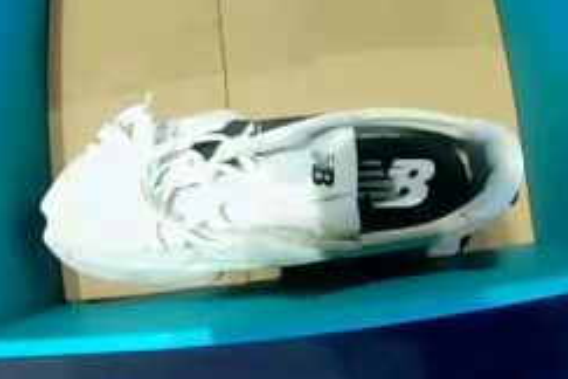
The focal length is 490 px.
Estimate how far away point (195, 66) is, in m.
0.334
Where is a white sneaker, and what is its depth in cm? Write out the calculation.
Pixel: (197, 197)
Edges: (280, 266), (284, 121)
Size in pixels = √((284 - 280)² + (266 - 121)²) = 145 px
Real size ≈ 7.2 cm
Distance = focal length × real size / size in pixels = 490 × 7.2 / 145 = 24.3 cm
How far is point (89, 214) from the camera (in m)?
0.263
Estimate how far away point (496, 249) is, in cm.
33.5
